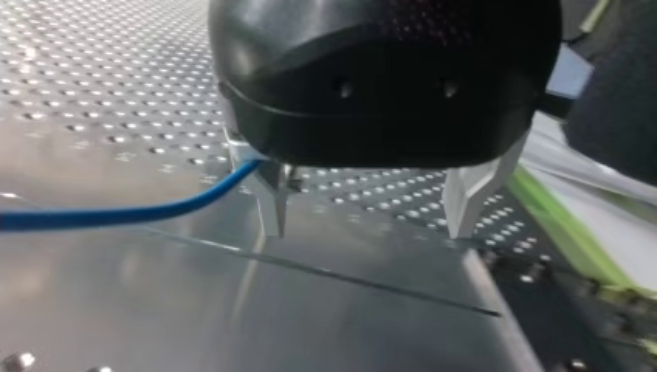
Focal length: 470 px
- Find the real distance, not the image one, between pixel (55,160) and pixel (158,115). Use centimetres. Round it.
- 9 cm
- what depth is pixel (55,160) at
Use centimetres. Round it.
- 21 cm
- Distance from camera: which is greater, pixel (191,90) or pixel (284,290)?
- pixel (191,90)
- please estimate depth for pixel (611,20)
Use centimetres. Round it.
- 116 cm
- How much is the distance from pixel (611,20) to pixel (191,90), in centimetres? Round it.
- 120 cm
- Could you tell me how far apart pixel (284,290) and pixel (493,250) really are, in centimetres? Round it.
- 14 cm
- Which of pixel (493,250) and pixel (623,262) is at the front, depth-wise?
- pixel (493,250)
